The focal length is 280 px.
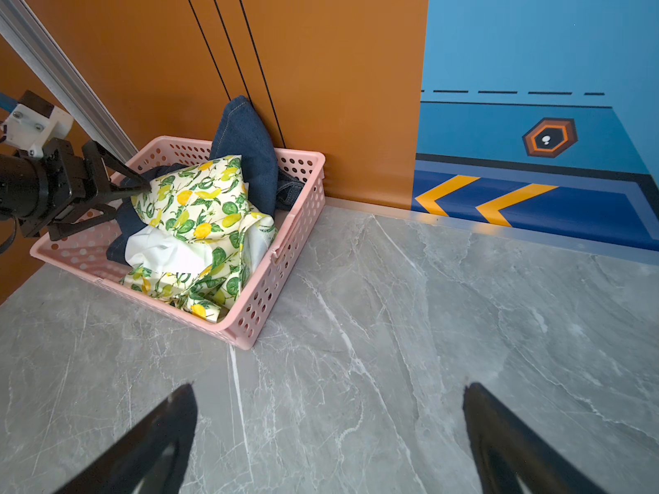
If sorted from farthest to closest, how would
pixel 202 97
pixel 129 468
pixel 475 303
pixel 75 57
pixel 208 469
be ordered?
pixel 75 57, pixel 202 97, pixel 475 303, pixel 208 469, pixel 129 468

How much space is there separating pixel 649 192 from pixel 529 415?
25.7cm

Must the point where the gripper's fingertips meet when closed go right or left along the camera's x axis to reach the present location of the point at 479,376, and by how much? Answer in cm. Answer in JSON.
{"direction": "right", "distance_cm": 14.7}

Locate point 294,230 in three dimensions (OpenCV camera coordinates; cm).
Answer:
(-4.5, -2.0, 35.1)

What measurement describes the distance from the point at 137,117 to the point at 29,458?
1.634 ft

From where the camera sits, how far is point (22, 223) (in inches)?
12.24

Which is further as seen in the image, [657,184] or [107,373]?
[107,373]

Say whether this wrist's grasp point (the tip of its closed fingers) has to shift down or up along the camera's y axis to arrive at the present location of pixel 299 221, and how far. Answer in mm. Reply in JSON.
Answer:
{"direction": "up", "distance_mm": 79}

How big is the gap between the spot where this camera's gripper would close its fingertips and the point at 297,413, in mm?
216

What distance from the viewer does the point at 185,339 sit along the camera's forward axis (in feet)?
1.14

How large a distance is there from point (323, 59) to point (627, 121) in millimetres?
305

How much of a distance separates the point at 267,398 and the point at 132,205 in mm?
311

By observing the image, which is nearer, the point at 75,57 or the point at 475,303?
the point at 475,303

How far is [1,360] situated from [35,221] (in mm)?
225

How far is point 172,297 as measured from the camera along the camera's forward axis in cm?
30.8

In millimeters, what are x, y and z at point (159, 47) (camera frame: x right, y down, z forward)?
(-242, -265, 385)

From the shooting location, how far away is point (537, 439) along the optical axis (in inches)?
2.71

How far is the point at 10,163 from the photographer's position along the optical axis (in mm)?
258

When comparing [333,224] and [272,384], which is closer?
[272,384]

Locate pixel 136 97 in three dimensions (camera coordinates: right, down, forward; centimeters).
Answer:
(-34.2, -24.8, 48.2)

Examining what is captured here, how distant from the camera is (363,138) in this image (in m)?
0.37

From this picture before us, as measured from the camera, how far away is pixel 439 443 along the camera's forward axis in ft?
0.82

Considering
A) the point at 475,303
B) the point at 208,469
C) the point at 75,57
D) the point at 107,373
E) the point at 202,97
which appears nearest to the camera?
the point at 208,469

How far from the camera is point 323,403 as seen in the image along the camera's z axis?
0.925 feet

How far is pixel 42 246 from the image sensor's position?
0.37m

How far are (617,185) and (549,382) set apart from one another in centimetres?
21.4

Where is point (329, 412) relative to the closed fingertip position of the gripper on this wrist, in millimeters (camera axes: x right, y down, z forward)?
(1, 104, 181)
